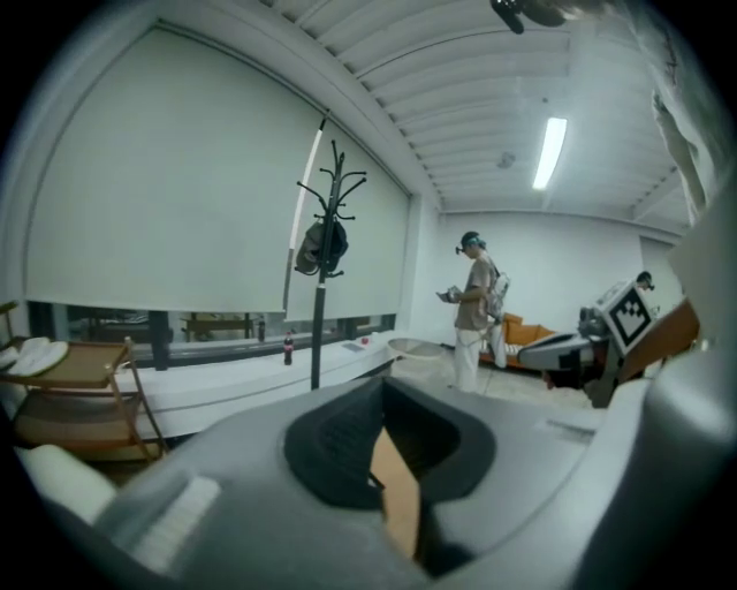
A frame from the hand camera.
- What's the depth to the spot at pixel (399, 330), in m? Digits only.
= 2.58
- Which one is closer to the lens, the spot at pixel (519, 237) or the spot at pixel (387, 145), in this image?
= spot at pixel (387, 145)
- Estimate the distance that separates the spot at pixel (399, 330) and the spot at pixel (534, 232). (in m) Digits only.
= 2.90
- Estimate the camera's range to the spot at pixel (476, 224). (in m) Digits only.
= 2.92
